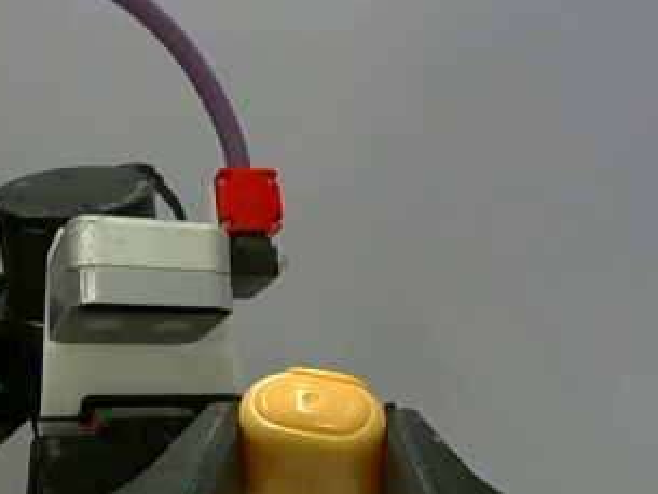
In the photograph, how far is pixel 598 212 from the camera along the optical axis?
23.95 inches

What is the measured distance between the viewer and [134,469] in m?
0.228

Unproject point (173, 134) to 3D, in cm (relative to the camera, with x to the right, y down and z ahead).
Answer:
(-11.2, -8.0, 61.8)

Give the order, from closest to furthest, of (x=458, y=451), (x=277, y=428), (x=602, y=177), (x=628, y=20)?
(x=277, y=428) < (x=628, y=20) < (x=602, y=177) < (x=458, y=451)

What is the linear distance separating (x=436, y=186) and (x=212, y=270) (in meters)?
0.412

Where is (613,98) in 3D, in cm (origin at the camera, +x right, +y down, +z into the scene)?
(19.1, -9.9, 58.1)

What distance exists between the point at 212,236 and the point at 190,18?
15.84 inches

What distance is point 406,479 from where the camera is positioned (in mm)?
105

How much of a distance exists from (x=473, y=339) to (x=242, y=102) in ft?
0.812

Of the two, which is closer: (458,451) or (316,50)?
(316,50)

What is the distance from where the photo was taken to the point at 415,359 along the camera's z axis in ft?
2.174

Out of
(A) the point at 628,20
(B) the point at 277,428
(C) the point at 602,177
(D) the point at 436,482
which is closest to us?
(D) the point at 436,482

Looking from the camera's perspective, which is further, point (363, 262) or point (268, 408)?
point (363, 262)

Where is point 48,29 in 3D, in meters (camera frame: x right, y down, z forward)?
(-0.196, -0.152, 0.599)

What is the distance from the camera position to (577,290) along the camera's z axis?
63.0cm

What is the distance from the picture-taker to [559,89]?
1.912 ft

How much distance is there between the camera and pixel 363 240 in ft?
2.076

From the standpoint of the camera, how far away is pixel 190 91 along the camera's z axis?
0.605 meters

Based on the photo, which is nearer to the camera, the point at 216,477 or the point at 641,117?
the point at 216,477

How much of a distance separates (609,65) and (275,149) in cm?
23.4

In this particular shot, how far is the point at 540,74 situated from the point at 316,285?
0.221m

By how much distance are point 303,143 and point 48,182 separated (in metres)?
0.323

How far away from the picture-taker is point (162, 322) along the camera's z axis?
0.739 ft
